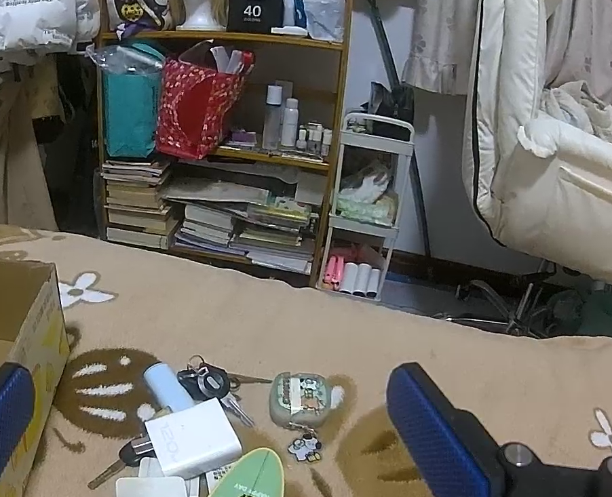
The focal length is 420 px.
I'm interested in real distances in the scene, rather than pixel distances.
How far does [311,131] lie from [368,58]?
1.079ft

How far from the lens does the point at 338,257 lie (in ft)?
4.18

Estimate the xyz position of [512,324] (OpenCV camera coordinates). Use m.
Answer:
(0.605, 0.212, 1.089)

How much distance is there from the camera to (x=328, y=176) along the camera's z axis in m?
1.12

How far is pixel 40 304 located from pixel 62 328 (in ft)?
0.24

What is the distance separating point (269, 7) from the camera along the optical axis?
37.53 inches

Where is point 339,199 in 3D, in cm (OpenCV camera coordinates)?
(9.4, -13.3, 114.6)

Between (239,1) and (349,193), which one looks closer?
(239,1)

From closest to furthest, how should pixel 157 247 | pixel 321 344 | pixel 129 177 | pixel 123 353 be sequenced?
1. pixel 123 353
2. pixel 321 344
3. pixel 129 177
4. pixel 157 247

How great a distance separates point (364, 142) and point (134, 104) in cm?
61.0

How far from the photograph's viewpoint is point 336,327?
50.9cm

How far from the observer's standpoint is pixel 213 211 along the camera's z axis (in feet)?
3.94

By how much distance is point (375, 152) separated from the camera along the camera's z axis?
4.096 feet

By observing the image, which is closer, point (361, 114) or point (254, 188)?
point (361, 114)

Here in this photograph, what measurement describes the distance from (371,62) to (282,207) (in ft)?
1.79

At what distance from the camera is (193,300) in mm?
503

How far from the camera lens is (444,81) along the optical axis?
3.629 ft

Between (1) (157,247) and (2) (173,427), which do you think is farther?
(1) (157,247)

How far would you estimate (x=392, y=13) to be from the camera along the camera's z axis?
1.14m

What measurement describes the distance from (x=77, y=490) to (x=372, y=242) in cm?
124.6

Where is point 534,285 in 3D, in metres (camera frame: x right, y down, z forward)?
(0.656, 0.103, 1.057)

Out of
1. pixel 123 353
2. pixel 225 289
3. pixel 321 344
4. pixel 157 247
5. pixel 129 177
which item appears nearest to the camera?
pixel 123 353

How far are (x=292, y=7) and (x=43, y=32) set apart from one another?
2.081ft
